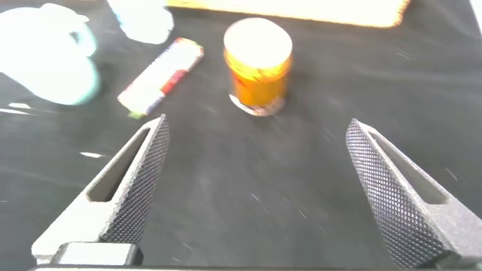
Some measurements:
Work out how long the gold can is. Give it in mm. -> 110 mm
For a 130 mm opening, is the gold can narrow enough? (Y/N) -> Y
